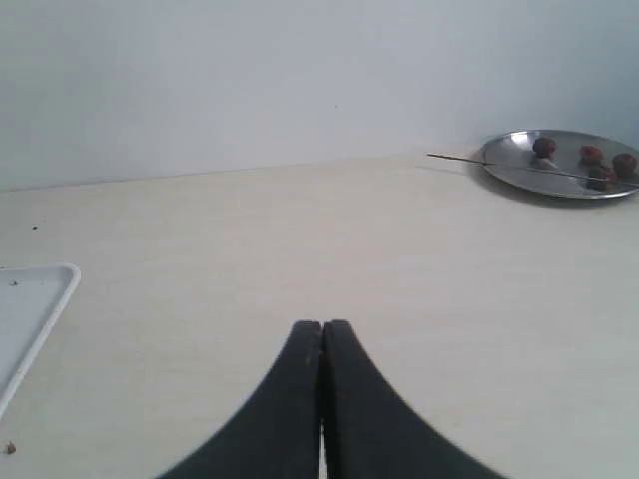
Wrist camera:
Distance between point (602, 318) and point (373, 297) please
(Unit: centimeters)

Around 18.7cm

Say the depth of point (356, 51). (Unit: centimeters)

Around 60.8cm

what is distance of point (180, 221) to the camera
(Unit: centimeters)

Around 57.5cm

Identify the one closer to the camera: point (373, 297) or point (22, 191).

Point (373, 297)

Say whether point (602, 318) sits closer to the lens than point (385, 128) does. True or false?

True

